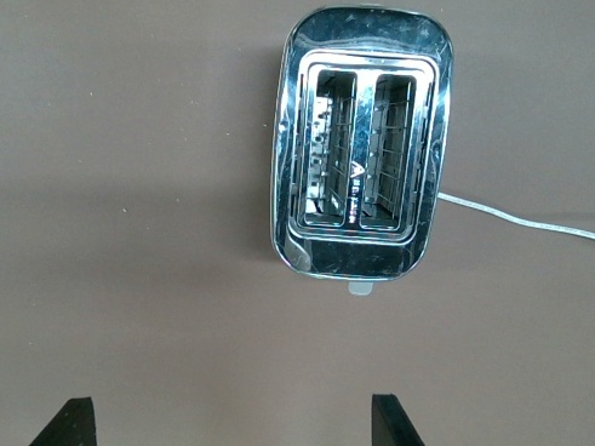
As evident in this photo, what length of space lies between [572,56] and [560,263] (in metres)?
0.264

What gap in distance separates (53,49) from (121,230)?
0.798 ft

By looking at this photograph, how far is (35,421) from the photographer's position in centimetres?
67.0

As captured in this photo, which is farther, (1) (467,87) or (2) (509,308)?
(2) (509,308)

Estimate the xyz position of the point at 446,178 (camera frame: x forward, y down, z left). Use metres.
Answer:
(0.621, -0.057, -0.192)

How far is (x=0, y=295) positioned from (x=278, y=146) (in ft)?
1.576

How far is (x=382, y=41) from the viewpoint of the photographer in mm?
411

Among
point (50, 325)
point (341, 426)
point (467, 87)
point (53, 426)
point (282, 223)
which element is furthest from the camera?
point (341, 426)

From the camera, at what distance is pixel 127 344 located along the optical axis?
0.651 meters

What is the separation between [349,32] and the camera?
1.340 ft

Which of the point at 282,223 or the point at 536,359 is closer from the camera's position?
the point at 282,223

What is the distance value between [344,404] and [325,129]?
1.348ft

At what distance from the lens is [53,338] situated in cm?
64.5

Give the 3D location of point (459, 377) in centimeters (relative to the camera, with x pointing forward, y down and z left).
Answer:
(67.9, 22.1, -23.1)

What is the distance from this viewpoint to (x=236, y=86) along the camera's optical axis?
0.587 meters

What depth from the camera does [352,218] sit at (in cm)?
44.4

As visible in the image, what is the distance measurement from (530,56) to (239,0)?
361 mm

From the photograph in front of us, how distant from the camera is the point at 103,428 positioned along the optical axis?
0.676 meters

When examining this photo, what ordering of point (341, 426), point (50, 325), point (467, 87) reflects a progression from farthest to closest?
point (341, 426) > point (50, 325) > point (467, 87)

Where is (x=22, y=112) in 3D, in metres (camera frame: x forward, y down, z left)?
(0.580, -0.143, 0.354)

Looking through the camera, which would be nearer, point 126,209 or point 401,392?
point 126,209

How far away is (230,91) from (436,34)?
0.878 feet

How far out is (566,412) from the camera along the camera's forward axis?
696mm
